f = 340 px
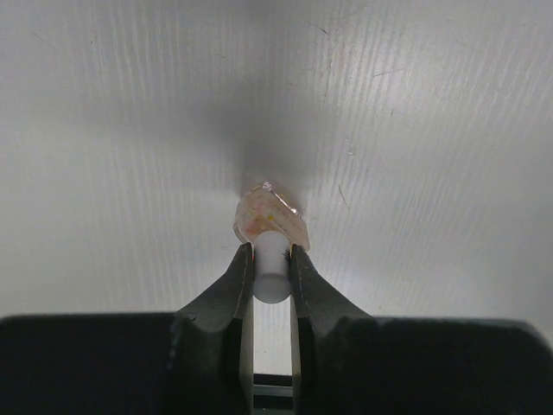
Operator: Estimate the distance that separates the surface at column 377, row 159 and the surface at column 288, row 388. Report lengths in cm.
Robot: About 18.8 cm.
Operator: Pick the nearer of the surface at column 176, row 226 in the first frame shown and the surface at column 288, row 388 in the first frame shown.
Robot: The surface at column 176, row 226 in the first frame shown.
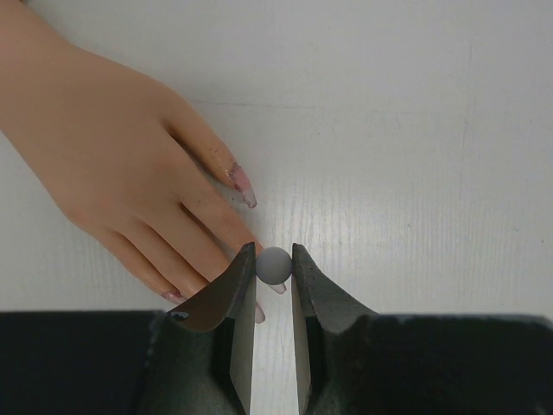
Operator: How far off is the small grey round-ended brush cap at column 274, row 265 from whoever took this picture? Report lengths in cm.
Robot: About 13.6 cm.
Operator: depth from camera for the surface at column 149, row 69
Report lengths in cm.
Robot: About 19.4 cm.
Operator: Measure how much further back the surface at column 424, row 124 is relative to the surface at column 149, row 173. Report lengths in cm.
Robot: About 5.3 cm.
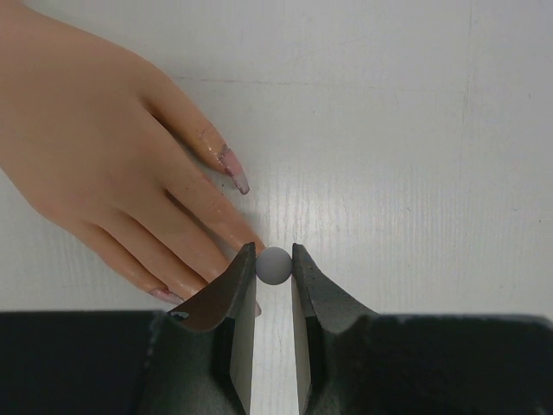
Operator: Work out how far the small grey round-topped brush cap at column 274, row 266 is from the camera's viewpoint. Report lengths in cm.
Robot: About 12.9 cm.
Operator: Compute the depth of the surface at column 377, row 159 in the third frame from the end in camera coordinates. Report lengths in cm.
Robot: About 17.1 cm.
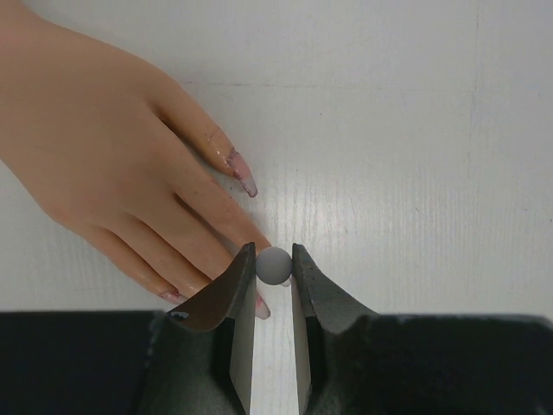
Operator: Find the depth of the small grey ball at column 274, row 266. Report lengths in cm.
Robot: About 13.2 cm.
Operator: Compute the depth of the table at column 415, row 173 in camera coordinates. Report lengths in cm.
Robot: About 21.1 cm.
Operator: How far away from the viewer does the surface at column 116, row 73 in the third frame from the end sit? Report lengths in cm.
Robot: About 16.8 cm.
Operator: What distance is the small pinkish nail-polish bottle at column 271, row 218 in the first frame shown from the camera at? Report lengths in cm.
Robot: About 15.9 cm.
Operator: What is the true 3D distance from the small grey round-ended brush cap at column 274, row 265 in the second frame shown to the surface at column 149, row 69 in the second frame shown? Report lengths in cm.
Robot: About 13.9 cm.
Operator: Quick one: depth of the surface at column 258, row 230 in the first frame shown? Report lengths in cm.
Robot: About 15.8 cm.
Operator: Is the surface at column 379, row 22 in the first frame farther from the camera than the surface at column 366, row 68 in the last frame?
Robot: No.
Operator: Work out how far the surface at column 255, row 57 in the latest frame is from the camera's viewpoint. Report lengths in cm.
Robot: About 18.6 cm.
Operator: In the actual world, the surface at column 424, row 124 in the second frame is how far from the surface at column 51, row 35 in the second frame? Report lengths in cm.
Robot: About 21.6 cm.
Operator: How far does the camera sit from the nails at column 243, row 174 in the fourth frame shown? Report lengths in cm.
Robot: About 17.7 cm.
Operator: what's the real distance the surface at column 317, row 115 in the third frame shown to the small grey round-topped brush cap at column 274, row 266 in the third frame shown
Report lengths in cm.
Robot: About 10.5 cm.
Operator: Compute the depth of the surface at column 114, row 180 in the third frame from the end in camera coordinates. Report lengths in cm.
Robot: About 16.6 cm.
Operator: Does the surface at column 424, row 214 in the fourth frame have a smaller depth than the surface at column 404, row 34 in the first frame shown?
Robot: No.
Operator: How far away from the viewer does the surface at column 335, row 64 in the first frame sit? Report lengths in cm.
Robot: About 15.0 cm.
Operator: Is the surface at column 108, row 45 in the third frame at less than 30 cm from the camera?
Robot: Yes.
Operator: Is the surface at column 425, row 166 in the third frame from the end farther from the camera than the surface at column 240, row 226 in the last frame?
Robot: Yes.
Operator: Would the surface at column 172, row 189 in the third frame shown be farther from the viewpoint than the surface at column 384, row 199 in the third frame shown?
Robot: No.
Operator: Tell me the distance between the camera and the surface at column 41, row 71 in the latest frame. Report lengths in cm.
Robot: About 13.9 cm.
